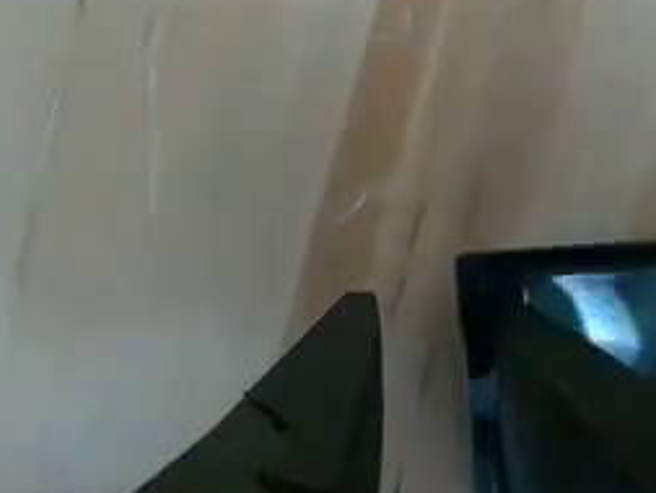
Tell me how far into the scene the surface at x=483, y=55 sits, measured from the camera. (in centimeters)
10.5 cm

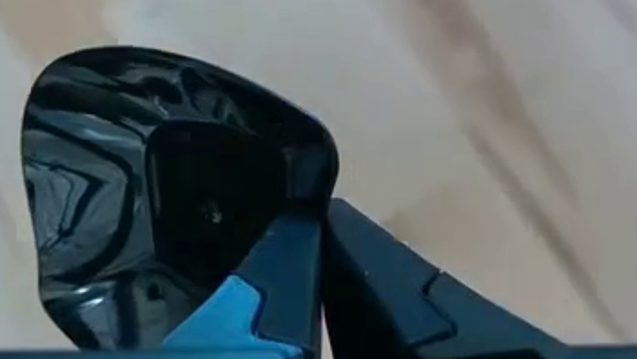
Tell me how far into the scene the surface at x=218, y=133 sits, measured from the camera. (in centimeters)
11.7 cm

